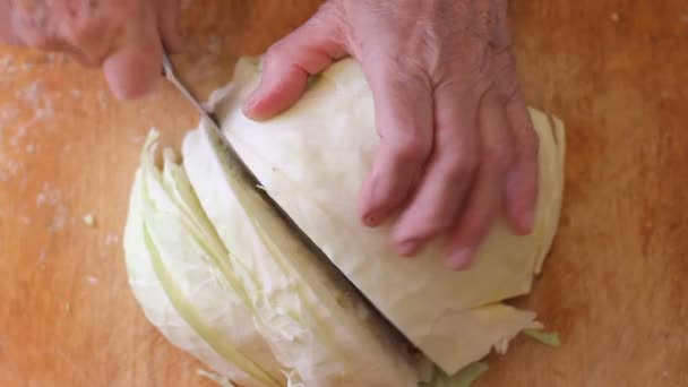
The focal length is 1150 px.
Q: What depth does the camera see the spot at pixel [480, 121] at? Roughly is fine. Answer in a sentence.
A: The camera is separated from the spot at pixel [480, 121] by 53 cm.
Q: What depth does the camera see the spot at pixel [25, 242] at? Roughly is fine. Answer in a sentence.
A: The camera is separated from the spot at pixel [25, 242] by 62 cm.
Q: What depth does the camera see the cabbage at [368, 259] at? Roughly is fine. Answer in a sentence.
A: The camera is separated from the cabbage at [368, 259] by 53 cm.
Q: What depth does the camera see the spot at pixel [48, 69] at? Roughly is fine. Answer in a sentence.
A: The camera is separated from the spot at pixel [48, 69] by 64 cm.
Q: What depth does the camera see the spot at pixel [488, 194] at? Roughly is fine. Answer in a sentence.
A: The camera is separated from the spot at pixel [488, 194] by 53 cm.
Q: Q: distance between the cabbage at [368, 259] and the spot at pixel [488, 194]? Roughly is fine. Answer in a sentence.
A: The vector from the cabbage at [368, 259] to the spot at pixel [488, 194] has a length of 6 cm.
